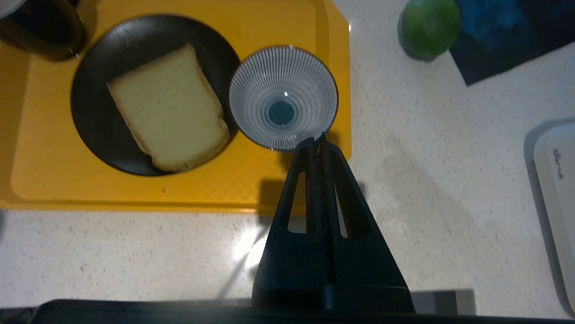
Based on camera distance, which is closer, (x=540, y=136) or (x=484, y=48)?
(x=540, y=136)

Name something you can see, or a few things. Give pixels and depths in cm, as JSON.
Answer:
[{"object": "lime", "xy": [428, 27], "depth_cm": 34.5}, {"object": "striped bowl", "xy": [283, 96], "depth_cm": 35.6}, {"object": "pale green bread", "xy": [169, 107], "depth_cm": 33.4}]

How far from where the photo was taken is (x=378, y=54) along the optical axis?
1.290 ft

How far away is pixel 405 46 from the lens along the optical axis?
1.262 feet

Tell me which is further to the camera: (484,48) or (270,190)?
(484,48)

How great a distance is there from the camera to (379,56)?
39.3 cm

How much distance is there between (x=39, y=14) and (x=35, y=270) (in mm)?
272

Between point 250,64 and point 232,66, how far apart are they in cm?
4.9

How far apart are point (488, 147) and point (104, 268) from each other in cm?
49.1

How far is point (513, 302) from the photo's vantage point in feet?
1.124

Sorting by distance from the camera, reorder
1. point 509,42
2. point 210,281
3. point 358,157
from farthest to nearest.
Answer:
point 509,42
point 358,157
point 210,281

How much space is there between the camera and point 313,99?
1.119 feet

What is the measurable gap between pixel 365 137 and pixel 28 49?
399 mm

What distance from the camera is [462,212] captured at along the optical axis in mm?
359

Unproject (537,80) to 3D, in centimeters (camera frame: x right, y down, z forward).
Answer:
(34.4, -11.4, 39.9)

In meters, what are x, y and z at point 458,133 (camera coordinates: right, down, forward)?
(0.222, -0.039, 0.378)

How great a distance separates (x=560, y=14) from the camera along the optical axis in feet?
1.378

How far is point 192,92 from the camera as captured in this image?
0.338m
